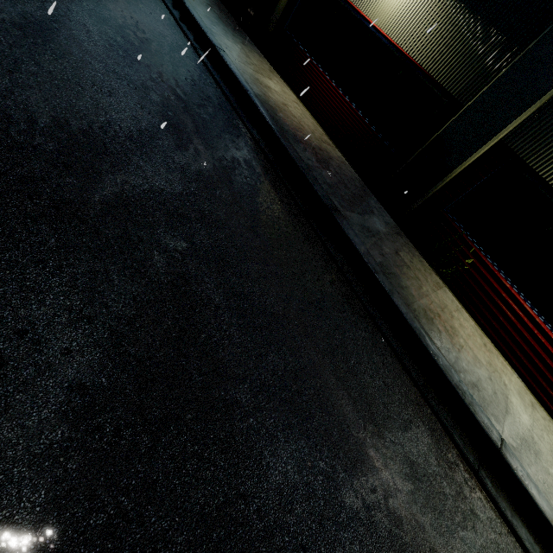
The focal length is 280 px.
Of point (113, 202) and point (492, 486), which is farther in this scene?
point (492, 486)

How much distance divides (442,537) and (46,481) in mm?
3227

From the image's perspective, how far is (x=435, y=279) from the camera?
6.06 metres

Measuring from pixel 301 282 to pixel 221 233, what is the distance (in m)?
1.17

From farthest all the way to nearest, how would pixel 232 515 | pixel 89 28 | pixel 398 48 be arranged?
pixel 398 48, pixel 89 28, pixel 232 515

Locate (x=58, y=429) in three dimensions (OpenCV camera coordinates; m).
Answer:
(-1.17, 0.82, 1.48)

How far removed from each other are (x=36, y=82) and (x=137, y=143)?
1.03 metres

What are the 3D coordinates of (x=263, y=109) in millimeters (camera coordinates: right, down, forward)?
(-262, -3496, 5781)

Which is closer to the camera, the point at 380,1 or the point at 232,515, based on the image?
the point at 232,515

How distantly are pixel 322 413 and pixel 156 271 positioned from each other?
197 centimetres

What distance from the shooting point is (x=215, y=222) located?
323cm

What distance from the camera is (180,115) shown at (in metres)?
4.18

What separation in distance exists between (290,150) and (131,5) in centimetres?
445

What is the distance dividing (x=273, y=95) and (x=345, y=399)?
7184 millimetres

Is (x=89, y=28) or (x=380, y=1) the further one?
(x=380, y=1)

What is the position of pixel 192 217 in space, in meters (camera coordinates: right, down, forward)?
(-0.93, -0.65, 3.04)

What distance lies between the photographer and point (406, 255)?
19.1 feet

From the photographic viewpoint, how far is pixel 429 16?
6.38m

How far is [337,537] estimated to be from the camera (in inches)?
78.8

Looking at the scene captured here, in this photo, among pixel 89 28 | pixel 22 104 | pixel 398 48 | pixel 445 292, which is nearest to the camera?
pixel 22 104

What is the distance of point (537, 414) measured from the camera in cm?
496

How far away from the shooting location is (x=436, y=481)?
2910 millimetres

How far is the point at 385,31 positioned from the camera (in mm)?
7035
